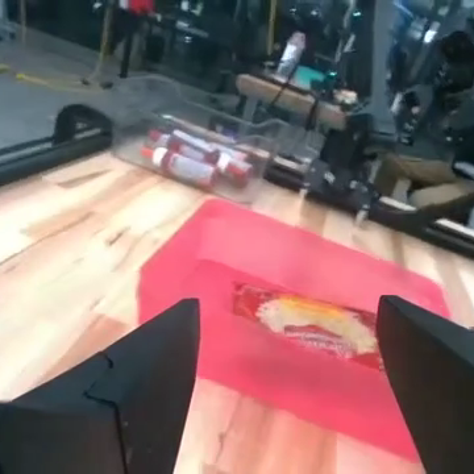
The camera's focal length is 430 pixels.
lateral gap to the red popcorn packet @ x=333, y=329 (centimeters; use signs: + is right) = 6.2
TCP to the red popcorn packet @ x=333, y=329 along tool axis (centimeters) = 24.9
